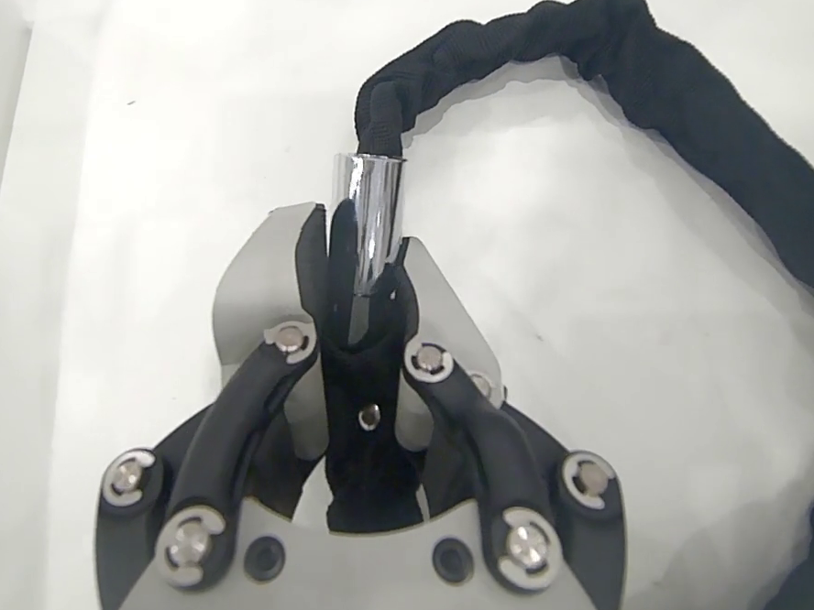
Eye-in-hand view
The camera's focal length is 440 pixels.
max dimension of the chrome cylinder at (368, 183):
0.05 meters
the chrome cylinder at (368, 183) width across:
0.02 meters
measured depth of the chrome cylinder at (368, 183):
0.12 meters
